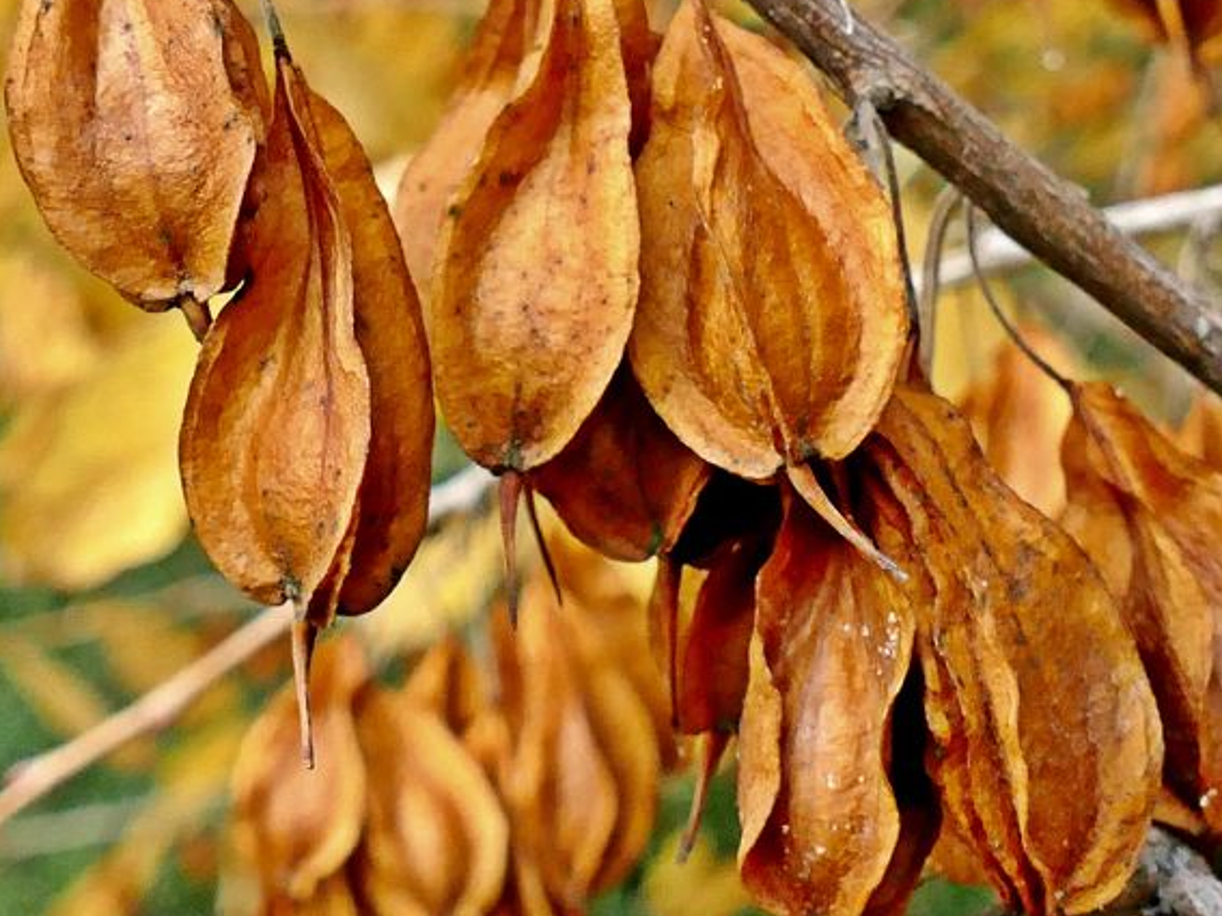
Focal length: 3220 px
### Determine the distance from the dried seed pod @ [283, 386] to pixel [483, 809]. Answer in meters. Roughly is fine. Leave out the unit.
0.10

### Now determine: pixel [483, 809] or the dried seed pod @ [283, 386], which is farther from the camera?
pixel [483, 809]

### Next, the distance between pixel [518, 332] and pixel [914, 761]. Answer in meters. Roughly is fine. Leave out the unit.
0.04

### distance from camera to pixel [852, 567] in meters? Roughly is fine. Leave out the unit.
0.21

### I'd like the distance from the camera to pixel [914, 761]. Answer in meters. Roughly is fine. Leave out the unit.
0.22

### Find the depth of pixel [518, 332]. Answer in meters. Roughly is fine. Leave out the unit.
0.21

